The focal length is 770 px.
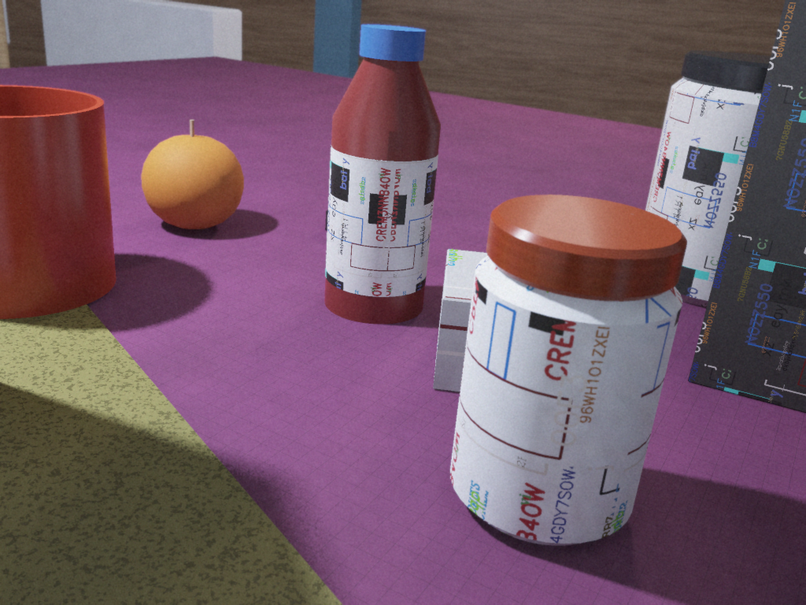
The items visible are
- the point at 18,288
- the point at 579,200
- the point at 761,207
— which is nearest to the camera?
the point at 579,200

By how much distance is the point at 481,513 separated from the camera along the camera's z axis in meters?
0.244

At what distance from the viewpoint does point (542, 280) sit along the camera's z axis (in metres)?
0.210

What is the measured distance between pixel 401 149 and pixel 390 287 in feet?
0.226

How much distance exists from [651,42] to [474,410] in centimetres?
289.1

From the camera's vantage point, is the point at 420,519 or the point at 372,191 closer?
the point at 420,519

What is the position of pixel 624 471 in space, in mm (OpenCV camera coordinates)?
(67, 51, 232)

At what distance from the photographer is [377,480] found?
0.268 metres

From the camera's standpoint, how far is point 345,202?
1.209 ft

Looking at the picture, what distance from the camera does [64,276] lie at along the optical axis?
362 mm

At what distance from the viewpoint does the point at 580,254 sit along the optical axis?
20.3 centimetres

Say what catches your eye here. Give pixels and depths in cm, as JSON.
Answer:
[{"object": "bottle", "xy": [382, 182], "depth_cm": 35.8}]

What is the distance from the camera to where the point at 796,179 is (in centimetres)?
30.9

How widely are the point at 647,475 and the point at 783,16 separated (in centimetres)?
18.2

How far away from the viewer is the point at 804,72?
0.296 m

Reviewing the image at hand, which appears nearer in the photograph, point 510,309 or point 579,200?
point 510,309

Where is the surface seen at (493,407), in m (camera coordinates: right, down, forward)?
(0.027, 0.031, 0.230)

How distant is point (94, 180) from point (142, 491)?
176 millimetres
